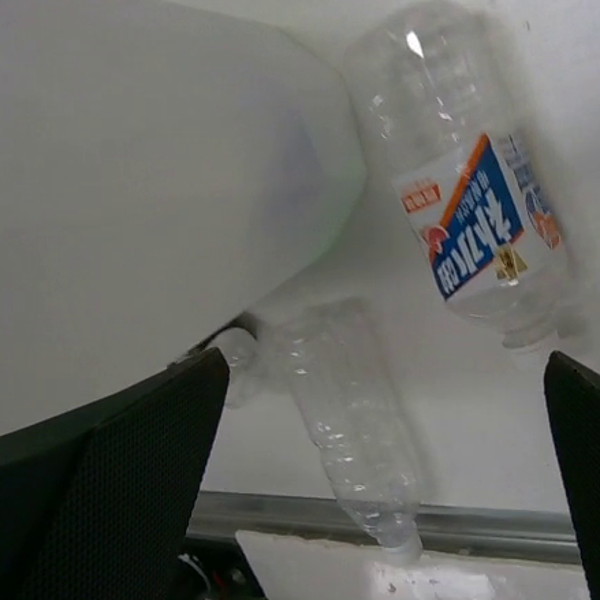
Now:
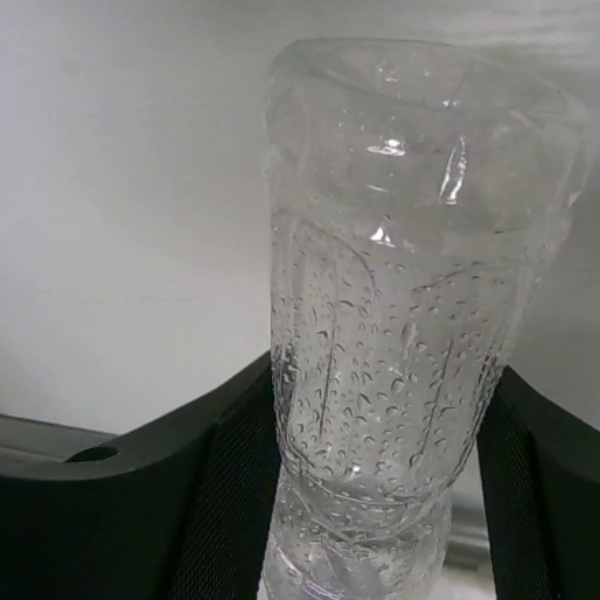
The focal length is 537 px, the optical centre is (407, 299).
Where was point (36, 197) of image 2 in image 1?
hidden
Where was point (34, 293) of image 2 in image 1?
hidden
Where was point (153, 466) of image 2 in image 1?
on the gripper
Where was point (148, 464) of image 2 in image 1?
on the gripper
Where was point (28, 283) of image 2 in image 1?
hidden
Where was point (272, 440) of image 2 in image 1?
on the gripper
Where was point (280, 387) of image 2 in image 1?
on the gripper
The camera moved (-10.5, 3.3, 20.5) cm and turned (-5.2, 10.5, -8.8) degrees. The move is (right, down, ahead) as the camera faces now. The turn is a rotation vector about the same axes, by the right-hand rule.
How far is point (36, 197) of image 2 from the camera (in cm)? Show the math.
Match in image 1: hidden, so can't triangulate
Depth by eye ≈ 26.3 cm
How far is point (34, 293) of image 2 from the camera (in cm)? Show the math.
Match in image 1: hidden, so can't triangulate
Depth by eye ≈ 29.5 cm
